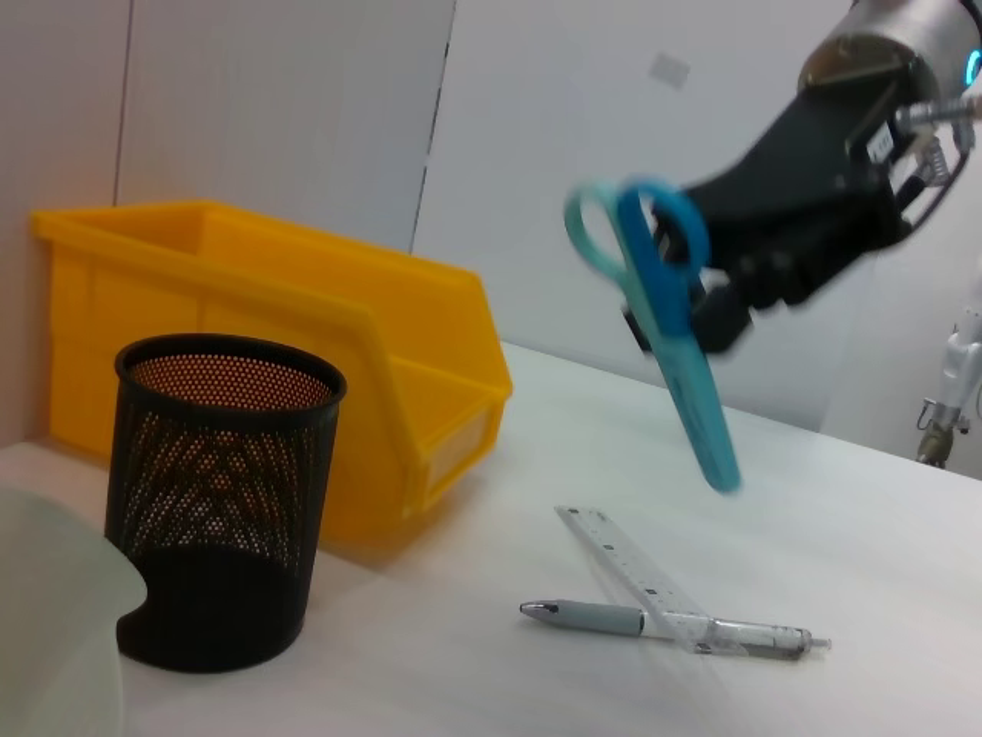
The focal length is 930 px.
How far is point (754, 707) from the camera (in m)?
0.39
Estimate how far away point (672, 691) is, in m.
0.39
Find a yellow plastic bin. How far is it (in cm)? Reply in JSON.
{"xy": [401, 321], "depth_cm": 54.2}
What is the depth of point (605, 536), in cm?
51.1
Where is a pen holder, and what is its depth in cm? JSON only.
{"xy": [226, 421], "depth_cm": 31.1}
